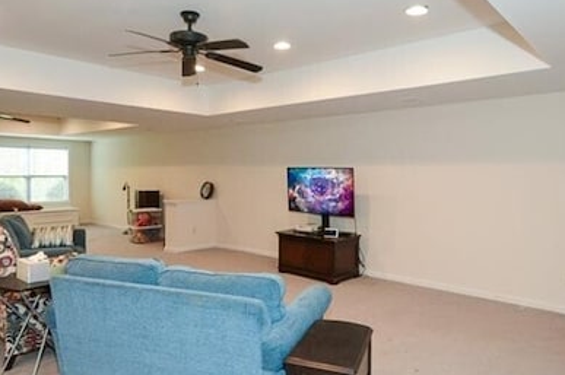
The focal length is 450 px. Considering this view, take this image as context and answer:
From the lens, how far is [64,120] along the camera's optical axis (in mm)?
10001

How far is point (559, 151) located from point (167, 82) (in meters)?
4.53

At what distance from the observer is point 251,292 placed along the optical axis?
225 cm

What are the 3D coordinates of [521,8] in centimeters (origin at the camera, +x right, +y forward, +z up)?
(125, 235, 93)

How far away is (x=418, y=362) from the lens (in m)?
3.24

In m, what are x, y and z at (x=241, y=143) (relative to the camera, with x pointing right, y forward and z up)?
(-0.70, 7.54, 0.74)

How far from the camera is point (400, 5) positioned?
330 centimetres

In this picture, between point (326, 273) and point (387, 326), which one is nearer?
point (387, 326)

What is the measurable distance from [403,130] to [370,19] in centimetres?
220

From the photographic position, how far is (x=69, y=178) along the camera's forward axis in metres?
11.5

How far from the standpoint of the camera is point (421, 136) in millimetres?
5397

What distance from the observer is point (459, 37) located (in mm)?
3934

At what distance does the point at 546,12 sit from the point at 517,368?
2.35 m

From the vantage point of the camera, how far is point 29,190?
10.8 meters

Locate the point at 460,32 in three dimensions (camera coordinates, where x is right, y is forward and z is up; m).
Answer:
(1.54, 3.91, 1.34)

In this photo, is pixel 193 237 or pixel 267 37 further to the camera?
pixel 193 237

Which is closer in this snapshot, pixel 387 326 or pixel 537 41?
pixel 537 41

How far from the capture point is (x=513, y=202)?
473cm

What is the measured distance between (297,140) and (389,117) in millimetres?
1540

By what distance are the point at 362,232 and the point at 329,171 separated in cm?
95

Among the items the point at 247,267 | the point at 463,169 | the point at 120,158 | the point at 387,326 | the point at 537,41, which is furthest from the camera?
the point at 120,158

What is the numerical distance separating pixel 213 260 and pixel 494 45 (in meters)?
4.90

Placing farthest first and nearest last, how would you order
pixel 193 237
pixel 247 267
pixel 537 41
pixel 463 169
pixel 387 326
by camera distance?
pixel 193 237, pixel 247 267, pixel 463 169, pixel 387 326, pixel 537 41
